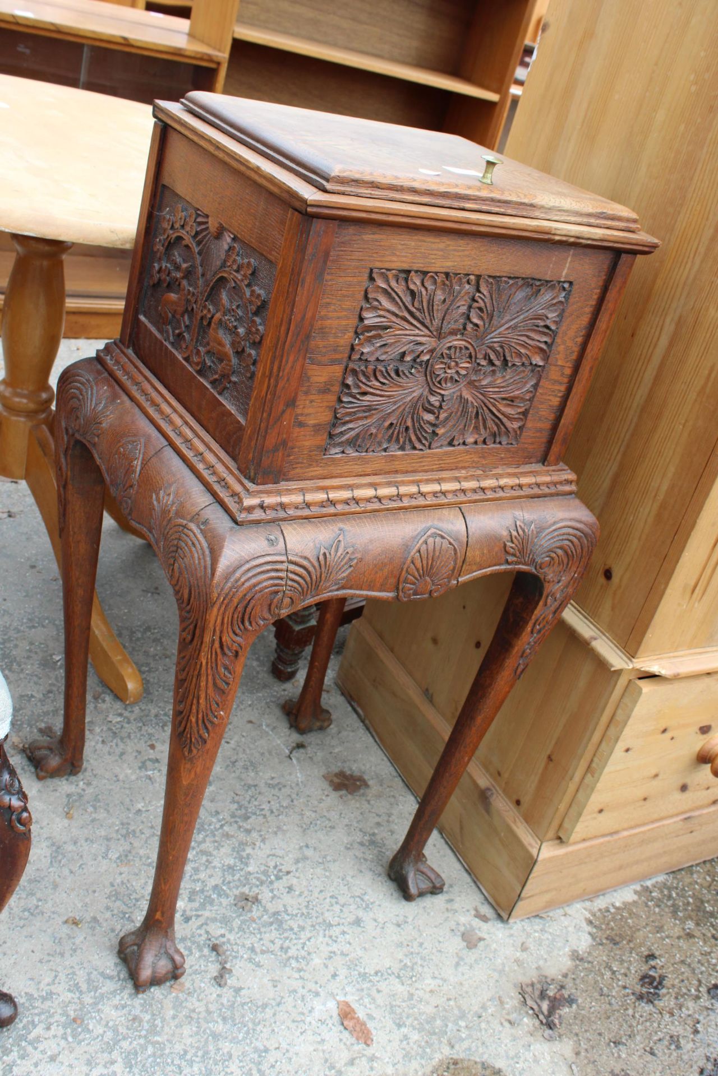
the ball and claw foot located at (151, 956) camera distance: 1.5 metres
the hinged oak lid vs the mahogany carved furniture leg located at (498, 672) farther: the mahogany carved furniture leg
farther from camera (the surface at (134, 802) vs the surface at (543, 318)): the surface at (134, 802)
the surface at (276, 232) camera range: 1.2 metres
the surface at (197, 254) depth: 1.3 metres
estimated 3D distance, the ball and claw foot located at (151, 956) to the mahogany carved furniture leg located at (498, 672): 0.5 metres
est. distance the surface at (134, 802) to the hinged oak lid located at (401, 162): 0.9 metres
